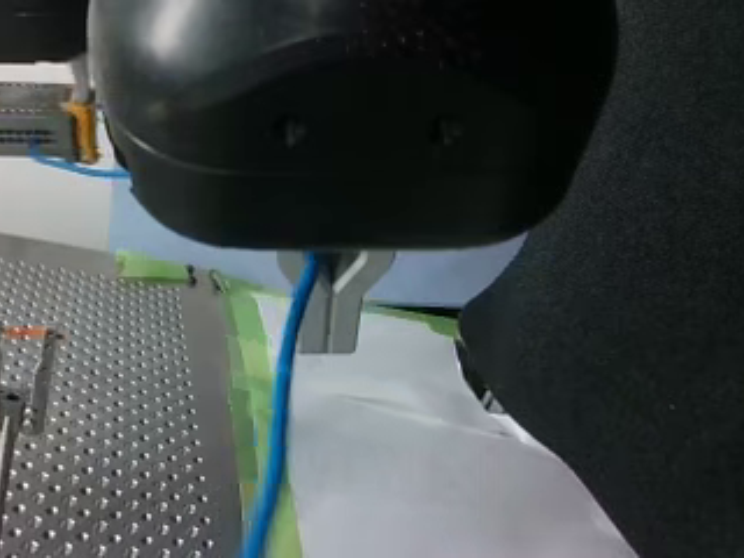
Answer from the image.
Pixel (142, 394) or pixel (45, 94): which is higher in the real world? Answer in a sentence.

It's pixel (45, 94).

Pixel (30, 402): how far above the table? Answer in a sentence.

Its height is 123 millimetres.

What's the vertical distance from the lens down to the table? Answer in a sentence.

It's 345 millimetres up.

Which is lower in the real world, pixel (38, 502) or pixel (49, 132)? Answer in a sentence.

Pixel (38, 502) is lower.

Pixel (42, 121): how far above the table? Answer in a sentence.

Its height is 254 millimetres.

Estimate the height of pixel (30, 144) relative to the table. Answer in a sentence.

It's 242 millimetres up.

